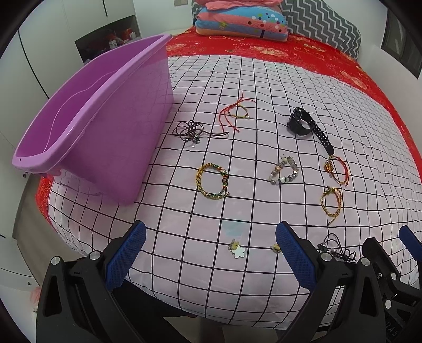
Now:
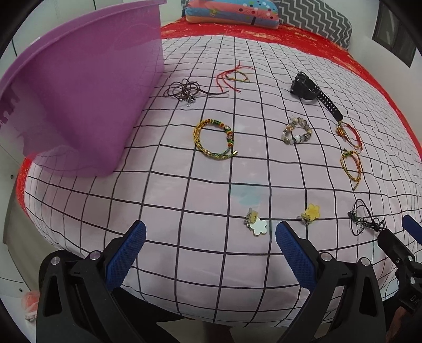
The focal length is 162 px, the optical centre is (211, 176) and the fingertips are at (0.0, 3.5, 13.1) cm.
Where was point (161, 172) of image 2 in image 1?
[171, 208]
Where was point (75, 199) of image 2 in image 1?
[102, 220]
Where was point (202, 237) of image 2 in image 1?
[198, 256]
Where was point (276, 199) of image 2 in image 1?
[255, 232]
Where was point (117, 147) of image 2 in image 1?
[136, 184]
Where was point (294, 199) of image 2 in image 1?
[270, 233]
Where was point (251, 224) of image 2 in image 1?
[232, 250]
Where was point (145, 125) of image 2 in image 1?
[158, 164]
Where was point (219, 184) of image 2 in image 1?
[213, 219]
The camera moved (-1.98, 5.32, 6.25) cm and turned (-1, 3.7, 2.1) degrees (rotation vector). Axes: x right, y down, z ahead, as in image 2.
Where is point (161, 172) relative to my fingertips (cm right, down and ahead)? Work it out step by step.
Match in image 1: (171, 208)
Lens distortion: small
Corrected for the turn = (171, 208) rotated by (1, -3.7, -2.1) degrees = (161, 207)
Disparity in y = 207 − 172 = 35 px
Pixels from centre = 207 − 176 = 31 px
Depth = (focal length × move down − pixels from centre × move ahead) ÷ disparity = (162 × 5.32 − 31 × 6.25) ÷ 35 = (861.84 − 193.75) ÷ 35 = 668.09 ÷ 35 = 19.1 cm
Right of the camera ≈ -6.1 cm
Down from the camera ≈ -0.5 cm
From the fingertips = (right, down, depth) − fingertips = (-6.1, -0.5, 19.1) − (0.0, 3.5, 13.1) = (-6.1, -4.0, 6.0) cm
Between the fingers? no
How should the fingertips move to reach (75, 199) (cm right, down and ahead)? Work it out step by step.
Match in image 1: (102, 220)
Lens distortion: too large to triangulate
Estimated depth ≈ 17.3 cm
Right of the camera ≈ -19.9 cm
Down from the camera ≈ 3.3 cm
From the fingertips = (right, down, depth) − fingertips = (-19.9, 3.3, 17.3) − (0.0, 3.5, 13.1) = (-19.9, -0.2, 4.2) cm
Between the fingers? no
